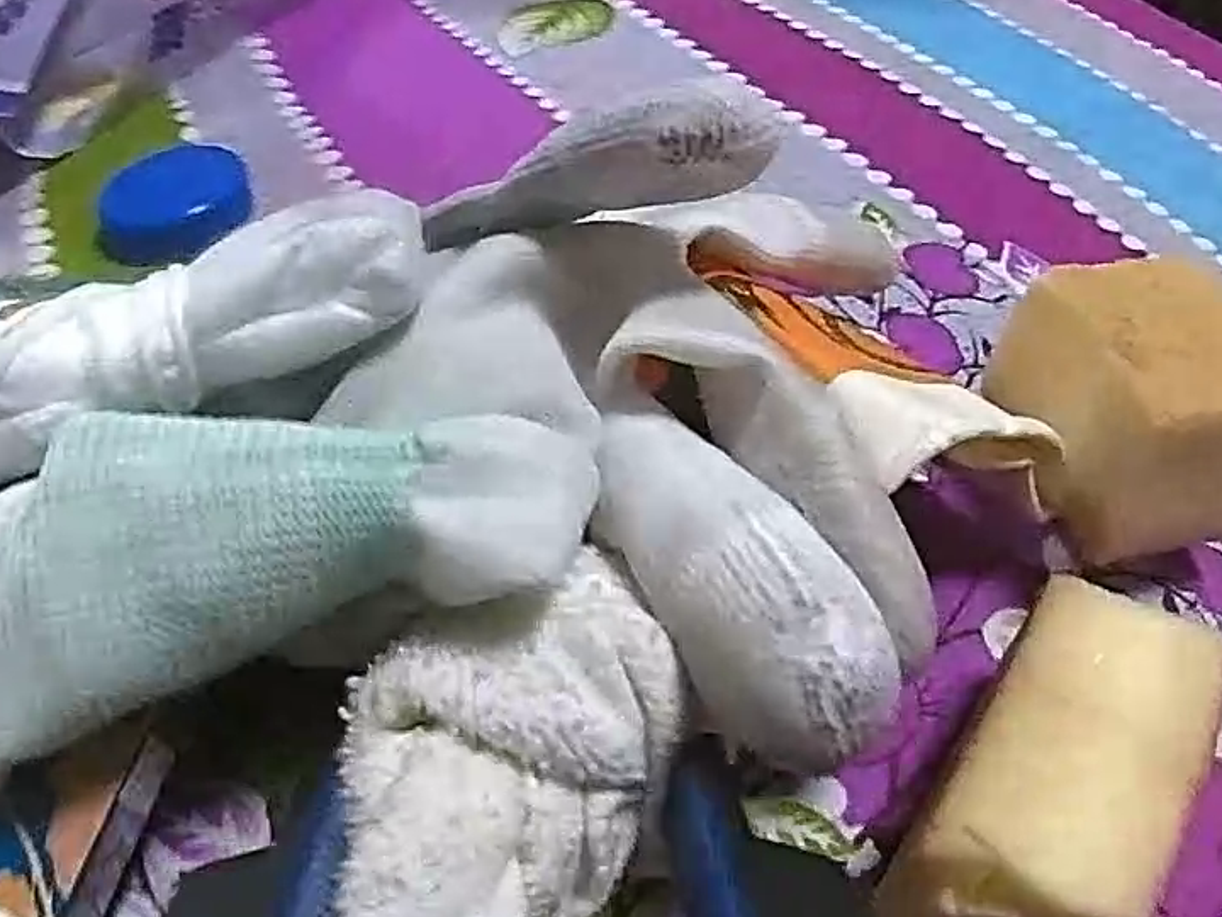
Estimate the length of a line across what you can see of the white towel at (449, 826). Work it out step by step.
Physical size: about 3.2 cm
Edge pixels: (345, 817), (638, 845)
Apparent size = sqrt((638 - 345)^2 + (845 - 817)^2) = 294 px
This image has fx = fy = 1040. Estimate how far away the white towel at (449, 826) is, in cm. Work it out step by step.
Distance from the camera = focal length * physical size / apparent size = 1040 * 3.2 / 294 = 11.3 cm
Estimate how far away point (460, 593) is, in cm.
10.7
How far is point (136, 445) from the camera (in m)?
0.108
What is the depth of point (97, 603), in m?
0.105
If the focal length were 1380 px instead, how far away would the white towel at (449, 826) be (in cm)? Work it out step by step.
Distance from the camera = focal length * physical size / apparent size = 1380 * 3.2 / 294 = 15.0 cm
